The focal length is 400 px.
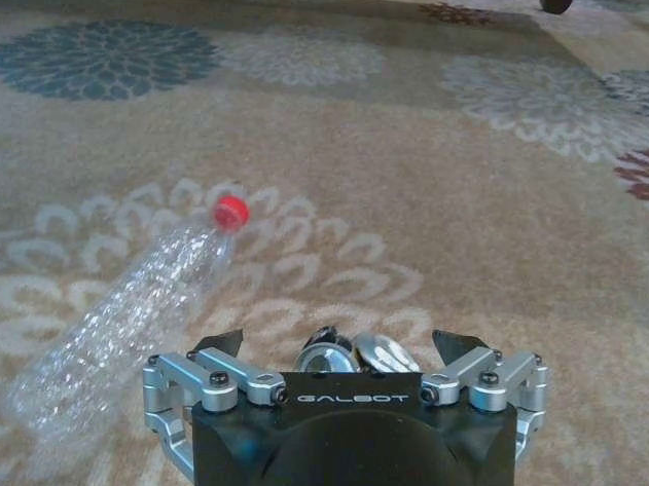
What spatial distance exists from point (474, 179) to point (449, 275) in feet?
0.596

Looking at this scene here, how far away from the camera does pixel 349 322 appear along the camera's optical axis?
0.340 m

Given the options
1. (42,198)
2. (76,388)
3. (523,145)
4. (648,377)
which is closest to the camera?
(76,388)

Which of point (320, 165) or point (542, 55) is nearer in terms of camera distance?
point (320, 165)

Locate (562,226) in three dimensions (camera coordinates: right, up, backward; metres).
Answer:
(0.271, 0.019, -0.460)

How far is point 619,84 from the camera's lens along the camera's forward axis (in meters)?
0.808

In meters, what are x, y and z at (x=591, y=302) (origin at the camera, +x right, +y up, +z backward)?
(0.252, -0.056, -0.380)

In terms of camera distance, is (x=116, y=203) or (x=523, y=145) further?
(x=523, y=145)

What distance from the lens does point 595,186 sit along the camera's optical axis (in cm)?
52.8

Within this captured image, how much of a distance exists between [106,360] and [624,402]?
0.392 metres

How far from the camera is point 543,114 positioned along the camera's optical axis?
675 millimetres

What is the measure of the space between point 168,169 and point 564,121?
24.33 inches

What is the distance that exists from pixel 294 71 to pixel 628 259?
1.872 ft

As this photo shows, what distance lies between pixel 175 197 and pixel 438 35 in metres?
0.793

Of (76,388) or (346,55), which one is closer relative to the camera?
(76,388)

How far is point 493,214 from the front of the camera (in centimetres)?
46.5

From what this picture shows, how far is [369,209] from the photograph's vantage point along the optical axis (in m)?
0.451

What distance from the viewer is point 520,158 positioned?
0.562 metres

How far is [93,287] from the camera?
340mm

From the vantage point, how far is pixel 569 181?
1.742 ft

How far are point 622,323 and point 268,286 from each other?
322 millimetres

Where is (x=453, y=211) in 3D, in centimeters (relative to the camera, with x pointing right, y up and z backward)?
(14.7, 3.6, -46.3)

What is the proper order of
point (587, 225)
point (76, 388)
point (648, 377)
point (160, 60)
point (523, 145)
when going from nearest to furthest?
point (76, 388) < point (648, 377) < point (587, 225) < point (523, 145) < point (160, 60)
